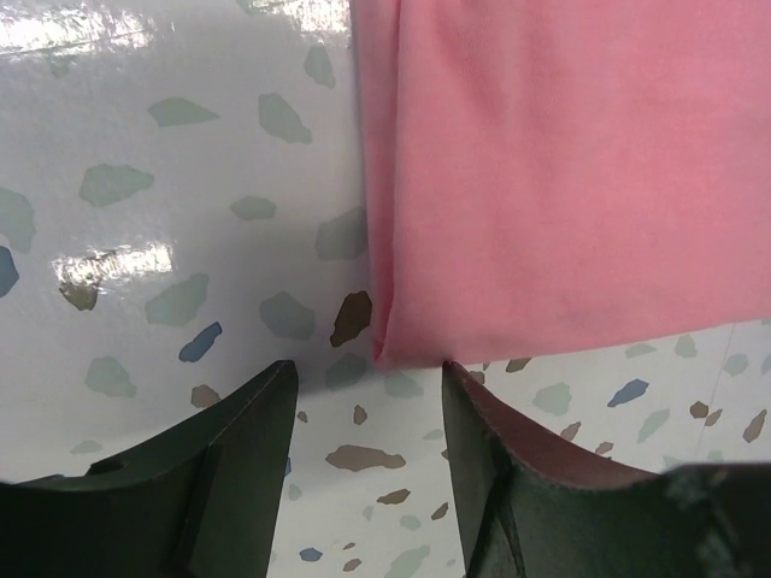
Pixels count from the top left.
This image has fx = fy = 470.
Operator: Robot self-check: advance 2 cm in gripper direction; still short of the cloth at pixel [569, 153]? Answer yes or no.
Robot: Yes
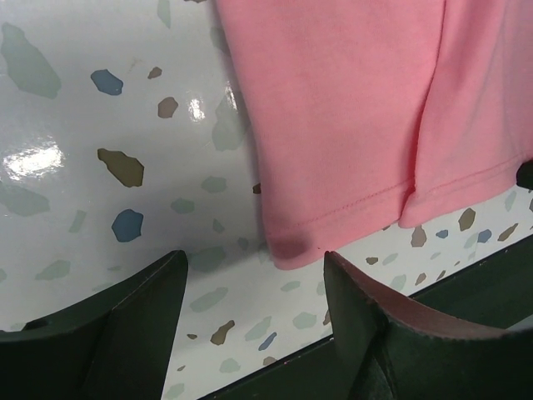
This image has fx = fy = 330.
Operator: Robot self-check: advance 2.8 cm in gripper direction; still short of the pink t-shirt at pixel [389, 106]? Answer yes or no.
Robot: Yes
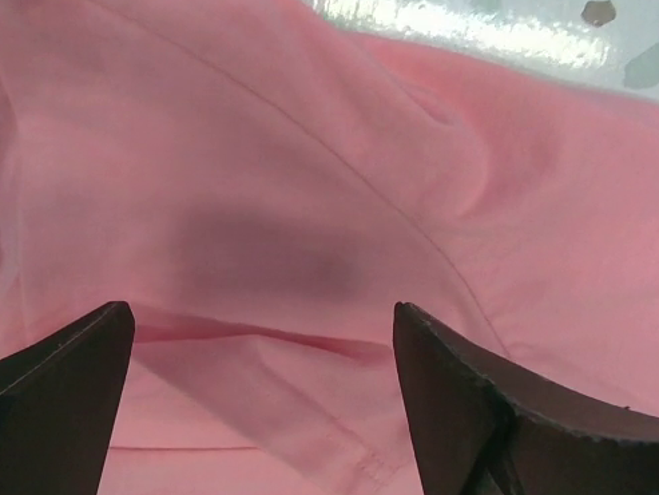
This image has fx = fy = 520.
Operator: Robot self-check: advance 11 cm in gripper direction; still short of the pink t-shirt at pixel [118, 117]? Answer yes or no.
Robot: No
